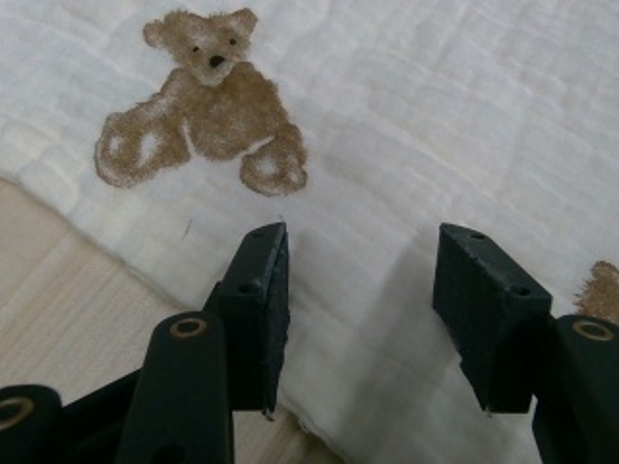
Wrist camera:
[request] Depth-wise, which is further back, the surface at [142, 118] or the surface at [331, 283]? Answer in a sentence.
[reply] I'd go with the surface at [142, 118].
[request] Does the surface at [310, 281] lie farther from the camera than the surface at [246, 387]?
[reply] Yes
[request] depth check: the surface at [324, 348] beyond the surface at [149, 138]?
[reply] No
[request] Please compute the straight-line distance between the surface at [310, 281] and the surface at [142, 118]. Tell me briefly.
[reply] Estimated: 77 mm.
